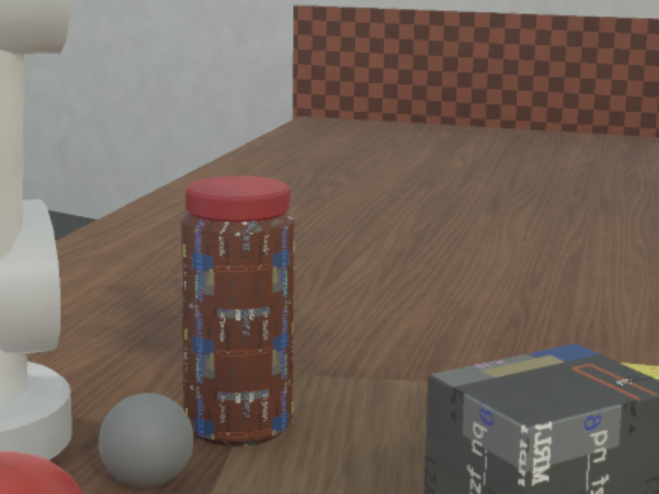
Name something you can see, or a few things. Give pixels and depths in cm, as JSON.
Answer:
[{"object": "ball", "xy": [145, 440], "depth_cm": 64.7}, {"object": "jar", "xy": [238, 308], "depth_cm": 69.7}]

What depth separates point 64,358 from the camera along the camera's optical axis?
2.844ft

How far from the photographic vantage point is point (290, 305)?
0.722m

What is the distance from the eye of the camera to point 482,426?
0.475 metres

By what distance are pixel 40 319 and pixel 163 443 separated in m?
0.100

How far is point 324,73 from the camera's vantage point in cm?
192.5

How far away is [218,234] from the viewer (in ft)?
2.252

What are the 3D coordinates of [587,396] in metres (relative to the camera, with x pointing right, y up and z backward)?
(0.103, -0.060, -0.482)

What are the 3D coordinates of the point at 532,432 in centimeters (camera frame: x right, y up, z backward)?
(7.6, -6.9, -45.2)

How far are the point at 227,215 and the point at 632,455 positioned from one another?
28.8 cm

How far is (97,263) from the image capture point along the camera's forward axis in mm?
1104

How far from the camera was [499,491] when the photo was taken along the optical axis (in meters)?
0.471

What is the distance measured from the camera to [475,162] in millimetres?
1598
